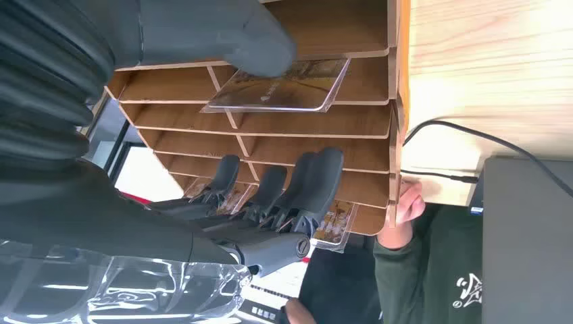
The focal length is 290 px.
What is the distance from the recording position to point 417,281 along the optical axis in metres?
0.607

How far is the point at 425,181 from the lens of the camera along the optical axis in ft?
1.462

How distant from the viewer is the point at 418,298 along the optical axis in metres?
0.606

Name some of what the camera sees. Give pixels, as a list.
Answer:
- card (284, 87)

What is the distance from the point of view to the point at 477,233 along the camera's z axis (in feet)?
1.891
